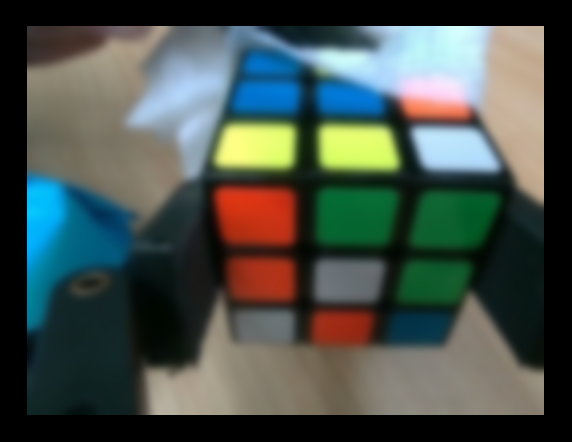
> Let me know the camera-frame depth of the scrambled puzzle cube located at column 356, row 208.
around 3.0 in
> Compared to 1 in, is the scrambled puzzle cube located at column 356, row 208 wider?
yes
